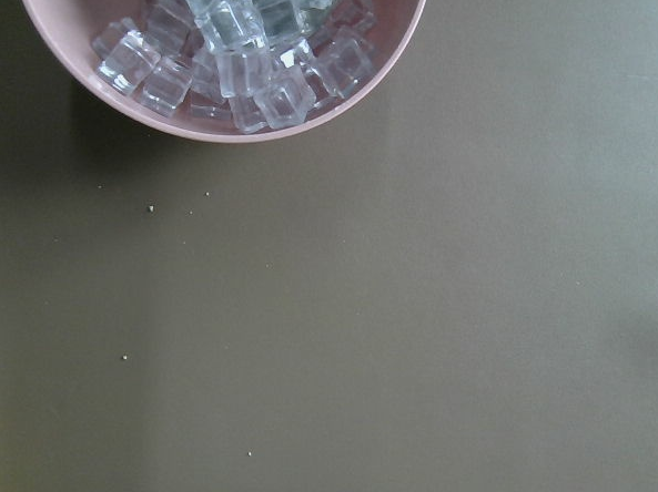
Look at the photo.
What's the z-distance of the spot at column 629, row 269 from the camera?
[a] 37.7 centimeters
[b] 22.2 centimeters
a
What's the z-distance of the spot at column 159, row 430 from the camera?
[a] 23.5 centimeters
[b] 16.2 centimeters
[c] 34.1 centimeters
c
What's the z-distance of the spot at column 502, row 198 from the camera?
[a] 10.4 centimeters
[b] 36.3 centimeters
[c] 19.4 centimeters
b
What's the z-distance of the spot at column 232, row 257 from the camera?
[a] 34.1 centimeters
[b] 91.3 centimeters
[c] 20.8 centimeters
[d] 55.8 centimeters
a
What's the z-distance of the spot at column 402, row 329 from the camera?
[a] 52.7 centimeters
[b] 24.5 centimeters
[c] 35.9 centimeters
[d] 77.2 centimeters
c
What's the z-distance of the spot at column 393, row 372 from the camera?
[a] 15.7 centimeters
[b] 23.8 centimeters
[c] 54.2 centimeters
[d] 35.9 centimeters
d
